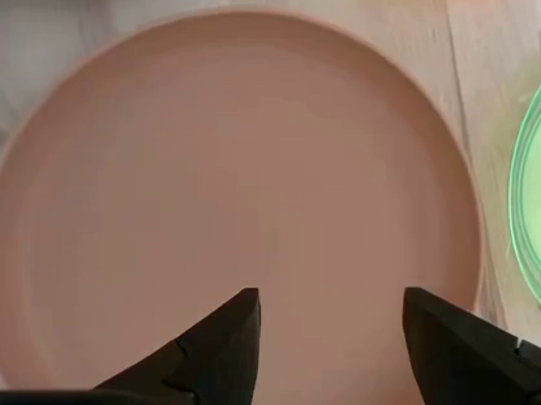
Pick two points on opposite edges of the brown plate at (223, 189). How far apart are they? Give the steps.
Actual size: about 19.3 cm
Opposite edges: (8, 155), (472, 304)
Apparent size = sqrt((472 - 8)^2 + (304 - 155)^2) = 487 px
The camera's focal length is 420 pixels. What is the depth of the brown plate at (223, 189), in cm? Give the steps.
Distance = focal length * actual size / apparent size = 420 * 19.3 / 487 = 16.6 cm
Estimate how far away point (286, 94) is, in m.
0.161
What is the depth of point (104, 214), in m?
0.149
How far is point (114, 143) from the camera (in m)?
0.146
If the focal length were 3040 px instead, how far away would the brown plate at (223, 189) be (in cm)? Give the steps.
Distance = focal length * actual size / apparent size = 3040 * 19.3 / 487 = 120.5 cm
